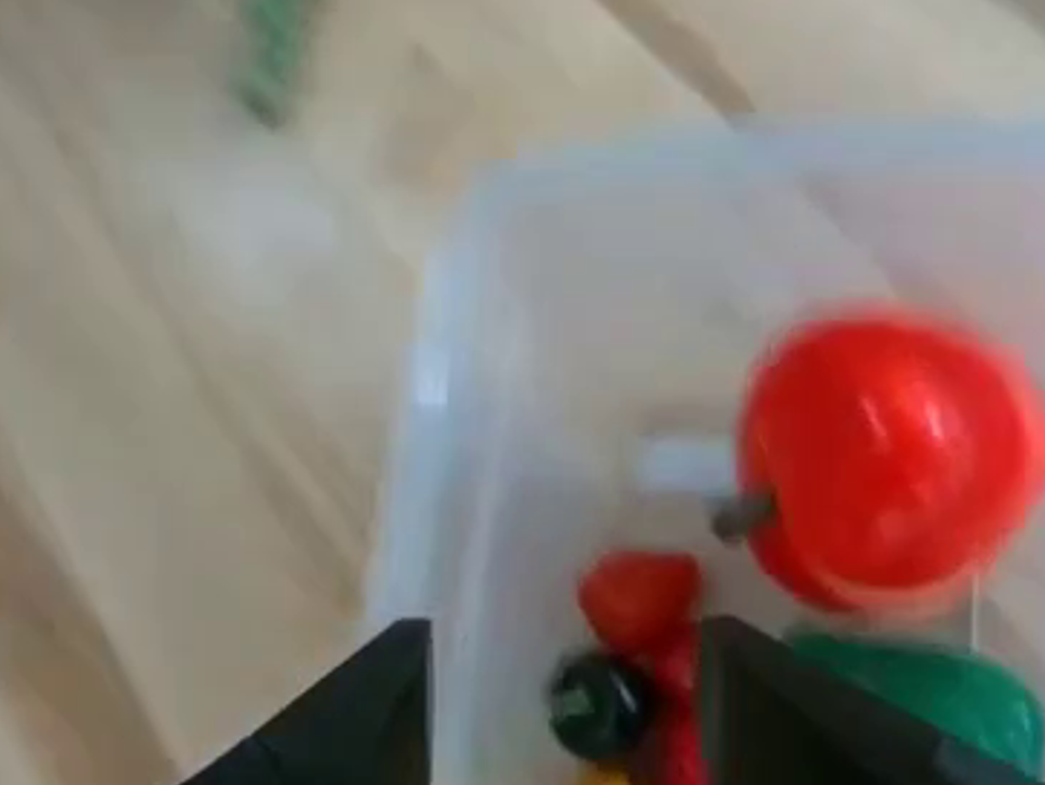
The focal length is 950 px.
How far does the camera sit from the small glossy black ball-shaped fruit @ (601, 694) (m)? 0.20
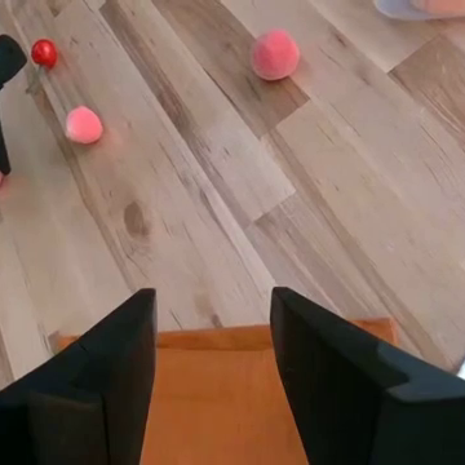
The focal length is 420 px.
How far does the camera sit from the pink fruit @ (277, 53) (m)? 0.28
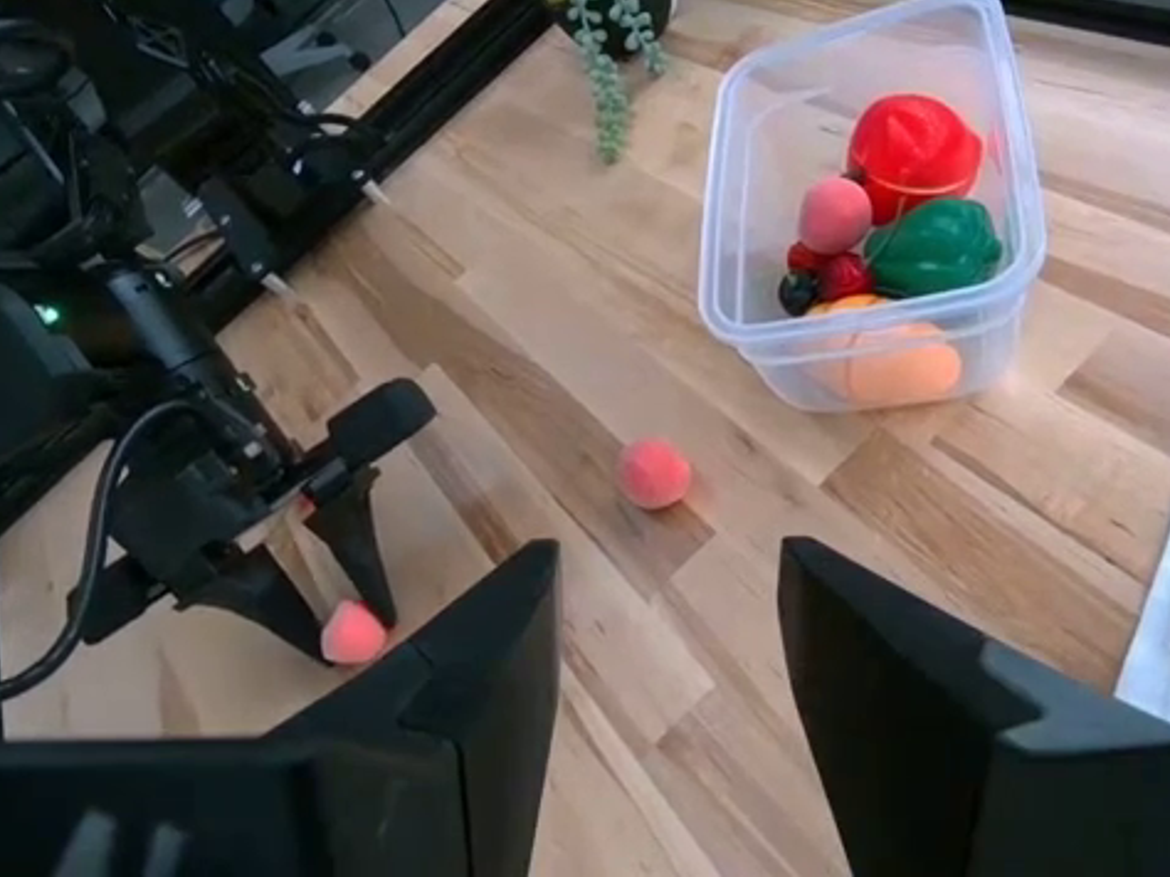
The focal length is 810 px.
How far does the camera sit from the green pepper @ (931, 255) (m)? 0.33
